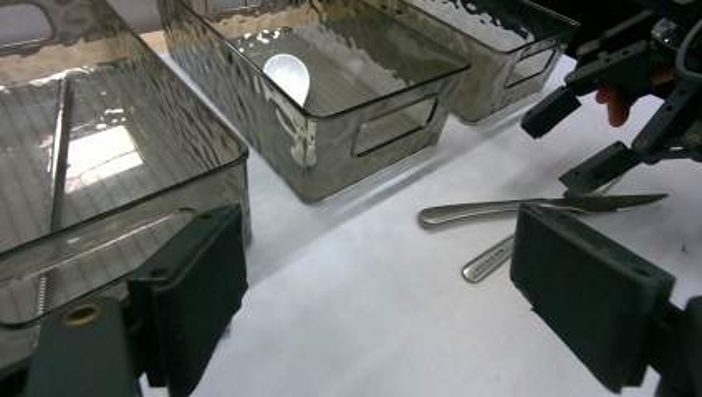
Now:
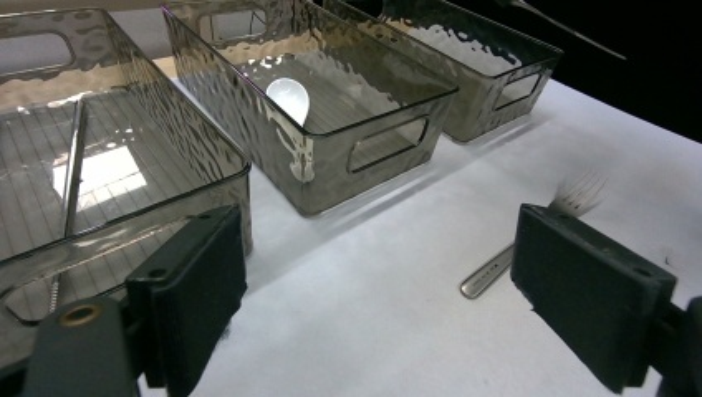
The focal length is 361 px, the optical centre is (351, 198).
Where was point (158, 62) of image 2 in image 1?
[146, 36]
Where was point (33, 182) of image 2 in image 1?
[16, 168]
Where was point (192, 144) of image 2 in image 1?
[186, 127]
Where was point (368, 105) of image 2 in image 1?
[372, 82]
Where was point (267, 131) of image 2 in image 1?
[265, 112]
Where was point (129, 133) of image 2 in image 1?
[119, 113]
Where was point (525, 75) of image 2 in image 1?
[539, 50]
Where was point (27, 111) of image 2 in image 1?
[7, 90]
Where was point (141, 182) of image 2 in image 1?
[132, 166]
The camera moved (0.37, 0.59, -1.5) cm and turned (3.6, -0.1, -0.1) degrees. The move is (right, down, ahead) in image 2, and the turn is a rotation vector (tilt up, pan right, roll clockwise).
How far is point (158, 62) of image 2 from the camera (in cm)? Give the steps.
Same point in image 1: (146, 36)
Lens distortion: small
Without the rotation = (146, 36) rotated by (-3.6, 0.1, 0.1) degrees = (152, 62)
Shift in x = 152 - 158 = -6 px, too small to triangulate
Estimated depth: about 42.6 cm
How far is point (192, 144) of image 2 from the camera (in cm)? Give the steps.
Same point in image 1: (186, 127)
Lens distortion: small
Without the rotation = (186, 127) rotated by (-3.6, 0.1, 0.1) degrees = (189, 150)
Shift in y = 150 - 144 = 6 px, too small to triangulate
Estimated depth: about 25.7 cm
